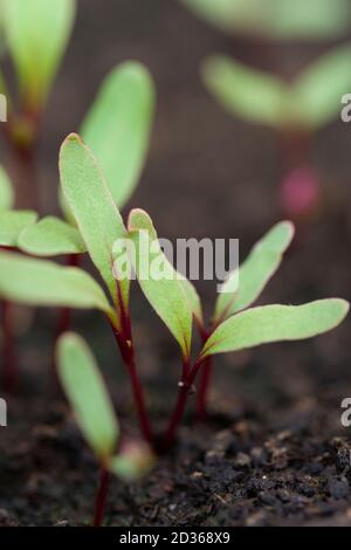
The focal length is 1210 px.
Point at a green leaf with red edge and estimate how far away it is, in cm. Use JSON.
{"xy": [93, 211], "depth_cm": 20.4}
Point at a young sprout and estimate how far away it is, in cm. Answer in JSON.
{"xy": [97, 419], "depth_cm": 18.8}
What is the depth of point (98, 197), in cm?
20.3
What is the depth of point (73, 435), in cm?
24.6
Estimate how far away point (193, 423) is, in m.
0.254
